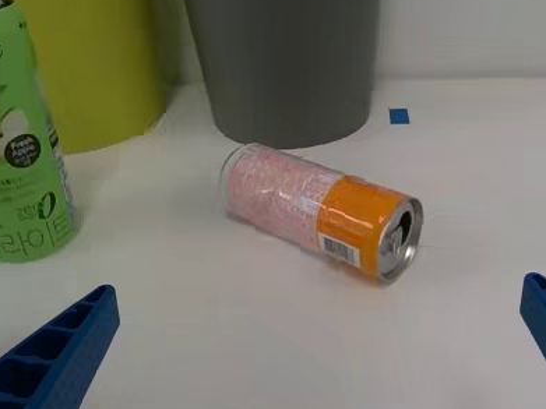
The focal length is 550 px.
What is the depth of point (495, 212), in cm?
39.2
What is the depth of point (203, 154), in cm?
48.9
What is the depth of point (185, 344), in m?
0.293
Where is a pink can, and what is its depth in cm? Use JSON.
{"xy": [323, 215], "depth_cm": 32.4}
